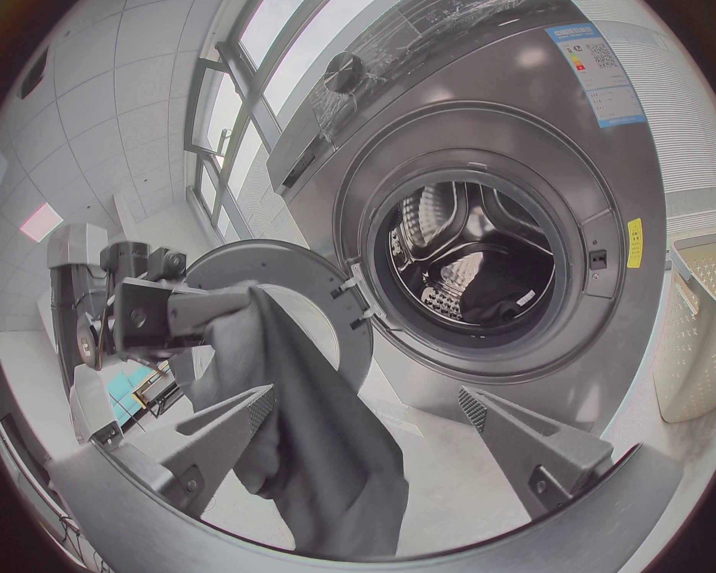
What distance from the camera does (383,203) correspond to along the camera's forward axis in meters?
0.276

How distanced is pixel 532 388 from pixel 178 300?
0.488m

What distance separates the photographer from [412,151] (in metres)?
0.214

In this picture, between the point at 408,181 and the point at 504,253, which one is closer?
the point at 408,181

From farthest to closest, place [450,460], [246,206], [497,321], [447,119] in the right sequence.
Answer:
[246,206], [450,460], [497,321], [447,119]

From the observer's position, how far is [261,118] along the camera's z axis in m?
1.144

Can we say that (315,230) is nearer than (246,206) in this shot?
Yes

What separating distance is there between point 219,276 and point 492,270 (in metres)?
0.532

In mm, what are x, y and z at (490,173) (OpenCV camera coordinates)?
(142, -122, 171)

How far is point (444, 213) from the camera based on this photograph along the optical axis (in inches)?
19.28

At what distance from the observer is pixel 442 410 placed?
473mm

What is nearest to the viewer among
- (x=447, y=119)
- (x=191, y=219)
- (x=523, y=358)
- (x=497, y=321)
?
(x=447, y=119)

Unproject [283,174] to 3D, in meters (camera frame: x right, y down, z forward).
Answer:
(-0.150, -0.226, 0.356)

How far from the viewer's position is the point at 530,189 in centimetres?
15.2

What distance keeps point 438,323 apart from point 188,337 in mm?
413

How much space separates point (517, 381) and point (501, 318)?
12.2 cm

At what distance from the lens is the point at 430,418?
0.522 m

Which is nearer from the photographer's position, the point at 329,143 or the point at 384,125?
the point at 384,125

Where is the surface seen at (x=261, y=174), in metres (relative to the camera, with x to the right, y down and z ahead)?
(-0.911, -1.054, 1.609)

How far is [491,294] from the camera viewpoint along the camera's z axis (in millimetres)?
330

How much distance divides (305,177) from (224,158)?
2503 millimetres

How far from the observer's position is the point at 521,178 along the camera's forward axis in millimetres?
155

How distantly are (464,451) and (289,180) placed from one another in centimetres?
76.6
